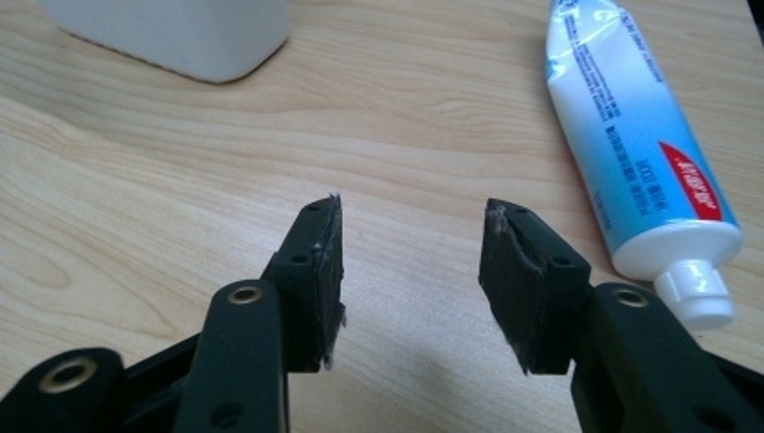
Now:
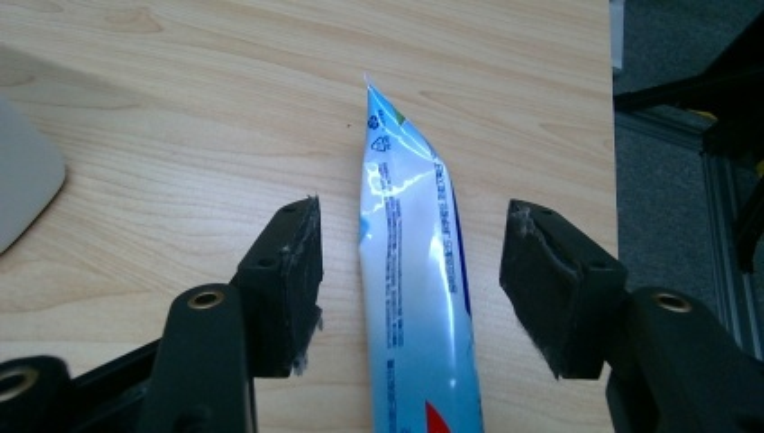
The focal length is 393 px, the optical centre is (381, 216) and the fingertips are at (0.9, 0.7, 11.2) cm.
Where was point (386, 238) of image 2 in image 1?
[577, 67]
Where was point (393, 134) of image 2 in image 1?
out of view
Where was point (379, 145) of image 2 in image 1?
[567, 1]
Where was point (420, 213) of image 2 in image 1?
[611, 47]
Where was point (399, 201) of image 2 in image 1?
[585, 44]
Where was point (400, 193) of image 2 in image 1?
[588, 37]
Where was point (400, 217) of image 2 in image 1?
[589, 53]
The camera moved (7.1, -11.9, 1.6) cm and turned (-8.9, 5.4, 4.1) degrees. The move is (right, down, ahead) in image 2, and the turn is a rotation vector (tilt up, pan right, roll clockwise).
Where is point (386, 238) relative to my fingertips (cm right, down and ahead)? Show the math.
Same point in image 1: (577, 67)
Lens distortion: small
Corrected for the turn = (577, 67) rotated by (8.9, -5.4, -4.1) degrees = (532, -13)
Parallax in y = -13 − 238 = -251 px
Pixels from centre = -13 − 216 = -229 px
Depth = (focal length × move down − pixels from centre × move ahead) ÷ parallax = (393 × (-11.9) − (-229) × 1.6) ÷ (-251) = (-4676.7 − (-366.4)) ÷ (-251) = -4310.3 ÷ (-251) = 17.2 cm
Right of the camera = (x − centre x) × depth ÷ focal length = (386 − 381) × 17.2 ÷ 393 = 0.2 cm
Down from the camera = (y − centre y) × depth ÷ focal length = (238 − 216) × 17.2 ÷ 393 = 1.0 cm
From the fingertips = (right, down, depth) − fingertips = (0.2, 1.0, 17.2) − (0.9, 0.7, 11.2) = (-0.7, 0.3, 6.0) cm
Between the fingers? no
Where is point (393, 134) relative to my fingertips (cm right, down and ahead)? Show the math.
Same point in image 1: out of view, so can't triangulate
Depth ≈ 17.8 cm
Right of the camera = (x − centre x) × depth ÷ focal length = (393 − 381) × 17.8 ÷ 393 = 0.5 cm
Down from the camera = (y − centre y) × depth ÷ focal length = (134 − 216) × 17.8 ÷ 393 = -3.7 cm
From the fingertips = (right, down, depth) − fingertips = (0.5, -3.7, 17.8) − (0.9, 0.7, 11.2) = (-0.4, -4.4, 6.6) cm
Between the fingers? no
